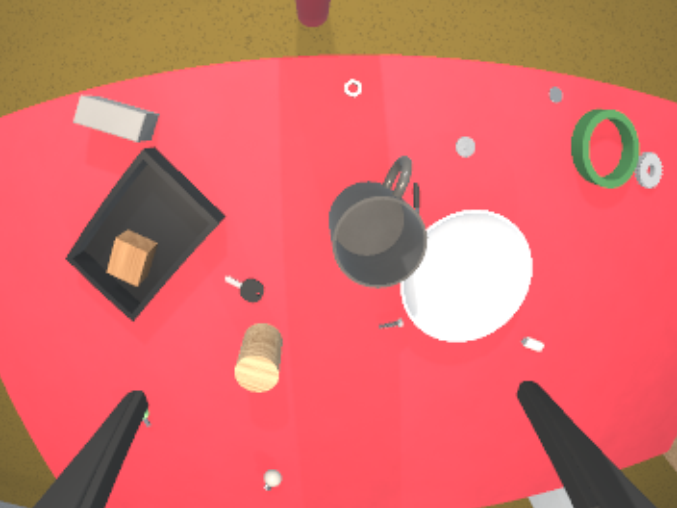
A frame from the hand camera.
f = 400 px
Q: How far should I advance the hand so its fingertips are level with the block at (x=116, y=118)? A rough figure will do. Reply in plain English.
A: 302mm along the approach axis.
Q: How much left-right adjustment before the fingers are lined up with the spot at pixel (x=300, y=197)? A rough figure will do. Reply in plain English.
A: 28mm to the left, approximately.
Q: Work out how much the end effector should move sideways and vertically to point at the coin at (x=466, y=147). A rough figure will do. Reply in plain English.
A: The offset is 147mm to the right and 19mm up.
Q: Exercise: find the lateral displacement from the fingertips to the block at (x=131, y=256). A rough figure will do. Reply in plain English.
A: Approximately 209mm to the left.
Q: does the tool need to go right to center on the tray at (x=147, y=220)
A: no
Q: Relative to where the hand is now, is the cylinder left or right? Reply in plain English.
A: The cylinder? left.
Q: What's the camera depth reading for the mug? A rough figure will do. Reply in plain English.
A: About 427mm from the camera.
